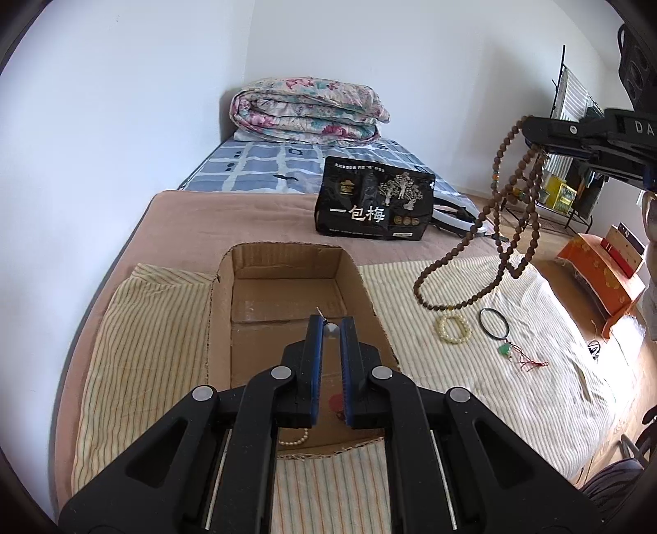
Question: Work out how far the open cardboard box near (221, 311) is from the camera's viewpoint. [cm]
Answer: 27.0 cm

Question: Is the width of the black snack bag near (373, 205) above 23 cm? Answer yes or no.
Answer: No

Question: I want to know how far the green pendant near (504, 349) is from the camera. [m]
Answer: 0.320 m

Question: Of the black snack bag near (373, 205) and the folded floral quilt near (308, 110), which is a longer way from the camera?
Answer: The folded floral quilt

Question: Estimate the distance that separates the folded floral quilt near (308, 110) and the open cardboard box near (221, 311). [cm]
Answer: 103.3 cm

